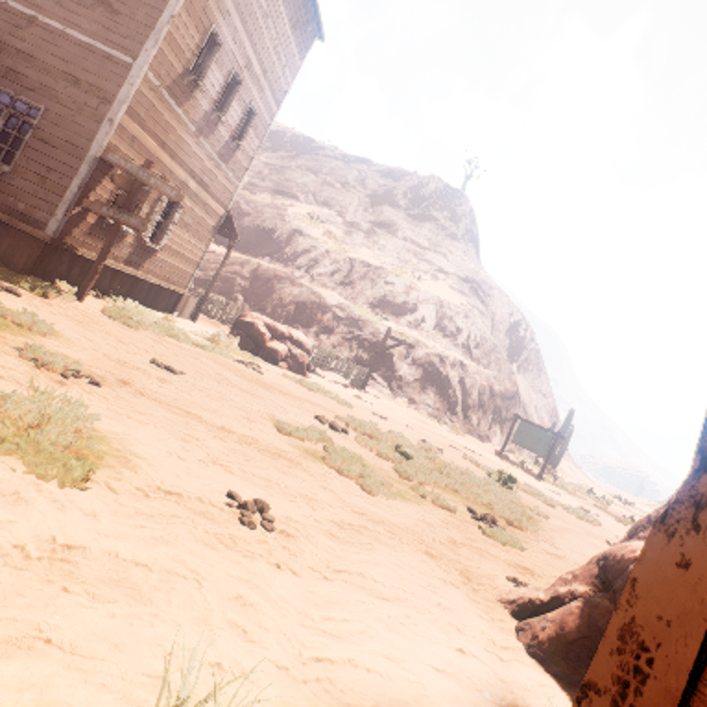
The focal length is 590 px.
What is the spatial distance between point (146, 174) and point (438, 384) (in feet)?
66.2

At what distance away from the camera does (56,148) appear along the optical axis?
504 inches

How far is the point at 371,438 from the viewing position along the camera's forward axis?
13084 mm

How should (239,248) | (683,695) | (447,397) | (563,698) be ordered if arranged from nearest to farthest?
(683,695) → (563,698) → (447,397) → (239,248)

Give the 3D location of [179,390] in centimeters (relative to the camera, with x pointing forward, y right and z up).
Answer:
(899, -247, -51)

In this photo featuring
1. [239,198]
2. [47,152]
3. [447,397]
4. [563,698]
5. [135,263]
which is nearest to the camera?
[563,698]

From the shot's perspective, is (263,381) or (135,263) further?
(135,263)

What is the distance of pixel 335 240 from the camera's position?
40853mm

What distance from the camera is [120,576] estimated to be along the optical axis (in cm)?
327

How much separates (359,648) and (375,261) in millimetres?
37319

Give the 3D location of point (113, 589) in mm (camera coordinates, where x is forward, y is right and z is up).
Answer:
(3123, -1163, -1159)

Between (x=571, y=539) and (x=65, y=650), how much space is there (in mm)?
11328

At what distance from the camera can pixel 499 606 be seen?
5.46m

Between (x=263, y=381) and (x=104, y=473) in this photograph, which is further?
(x=263, y=381)

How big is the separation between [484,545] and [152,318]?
11.0 m

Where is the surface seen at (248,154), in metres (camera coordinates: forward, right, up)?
(20.09, -3.42, 6.72)

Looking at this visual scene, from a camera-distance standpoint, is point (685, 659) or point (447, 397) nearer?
point (685, 659)

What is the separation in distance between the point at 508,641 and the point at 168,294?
17253 mm

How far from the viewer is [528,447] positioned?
26.9 meters

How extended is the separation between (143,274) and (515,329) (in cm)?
4176

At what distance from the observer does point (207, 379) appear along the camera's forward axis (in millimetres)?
11259

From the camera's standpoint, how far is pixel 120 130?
43.0ft

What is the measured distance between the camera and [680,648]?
37.6 inches
